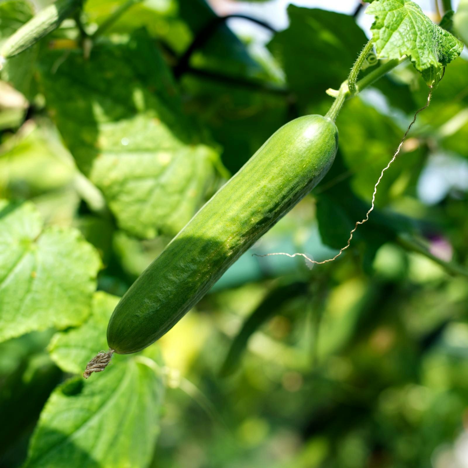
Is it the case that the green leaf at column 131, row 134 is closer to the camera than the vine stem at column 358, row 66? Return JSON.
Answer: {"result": false}
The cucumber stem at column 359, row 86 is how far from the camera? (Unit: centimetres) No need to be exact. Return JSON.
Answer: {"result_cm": 38}
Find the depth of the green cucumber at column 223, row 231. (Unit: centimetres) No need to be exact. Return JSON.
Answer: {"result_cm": 36}
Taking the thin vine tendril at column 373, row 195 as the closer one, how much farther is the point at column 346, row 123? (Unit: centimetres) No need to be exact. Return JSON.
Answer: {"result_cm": 23}
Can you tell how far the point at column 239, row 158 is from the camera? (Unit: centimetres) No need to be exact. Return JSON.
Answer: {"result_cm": 58}
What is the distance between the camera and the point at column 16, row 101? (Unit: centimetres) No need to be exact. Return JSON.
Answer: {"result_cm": 67}
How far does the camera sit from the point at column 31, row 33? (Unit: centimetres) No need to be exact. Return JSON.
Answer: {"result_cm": 41}
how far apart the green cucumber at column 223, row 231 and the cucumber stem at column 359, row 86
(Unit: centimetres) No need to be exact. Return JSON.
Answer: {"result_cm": 10}
